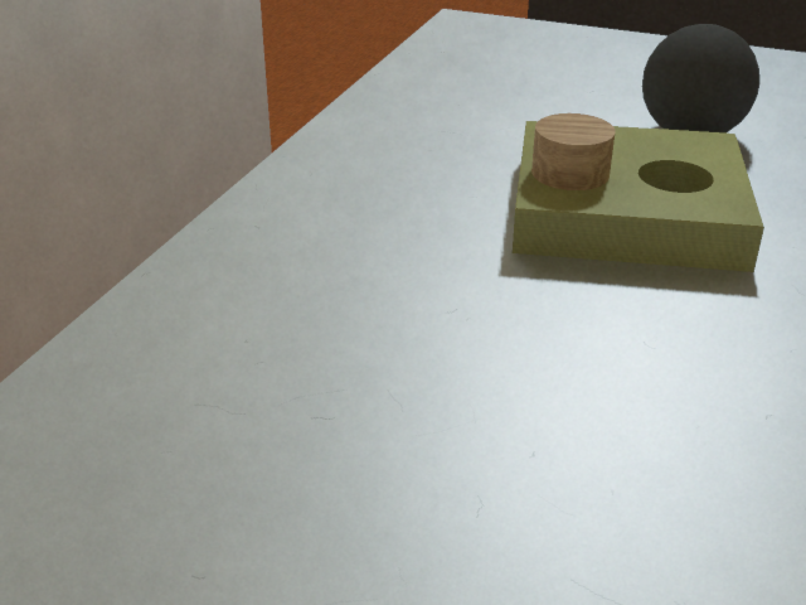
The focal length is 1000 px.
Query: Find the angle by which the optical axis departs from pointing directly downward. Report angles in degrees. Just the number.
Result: 57
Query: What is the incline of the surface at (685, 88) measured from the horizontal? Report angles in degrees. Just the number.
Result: 77
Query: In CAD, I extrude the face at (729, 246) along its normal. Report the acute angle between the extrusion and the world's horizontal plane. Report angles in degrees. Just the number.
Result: 0
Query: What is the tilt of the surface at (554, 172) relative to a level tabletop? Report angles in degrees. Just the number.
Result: 90
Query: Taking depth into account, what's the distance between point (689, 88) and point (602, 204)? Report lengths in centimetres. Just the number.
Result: 12.8
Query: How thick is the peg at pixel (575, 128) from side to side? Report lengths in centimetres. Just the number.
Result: 3.9
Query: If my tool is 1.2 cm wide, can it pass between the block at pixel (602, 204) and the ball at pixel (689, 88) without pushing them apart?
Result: Yes.
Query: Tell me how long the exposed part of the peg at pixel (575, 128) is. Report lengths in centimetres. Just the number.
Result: 2.4
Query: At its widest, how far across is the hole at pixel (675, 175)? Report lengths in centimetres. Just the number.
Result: 3.7
